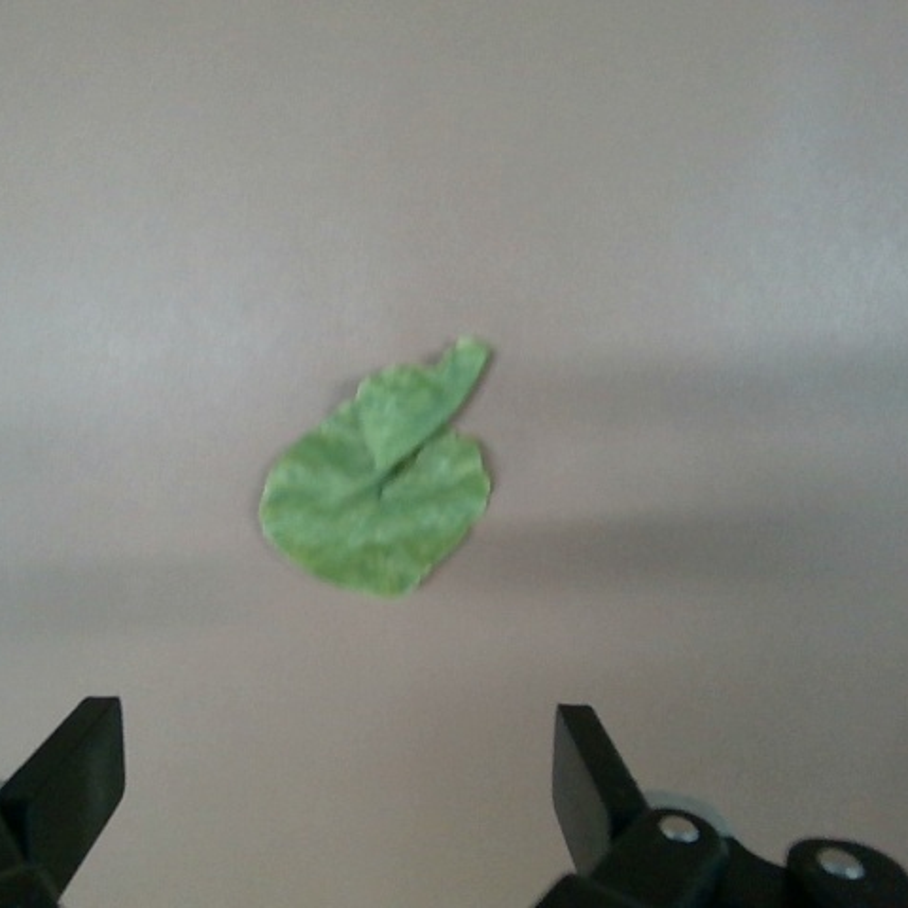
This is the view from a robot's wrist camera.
- Which horizontal and vertical shift centers the end effector on the wrinkled green lettuce at (383, 490) (inches)? Count left and down as positive.
= (-0.3, -1.1)
- Tell me whether the jaws would still fall short of the wrinkled green lettuce at (383, 490) once pushed 14 inches along their axis. (Y/N)
= N
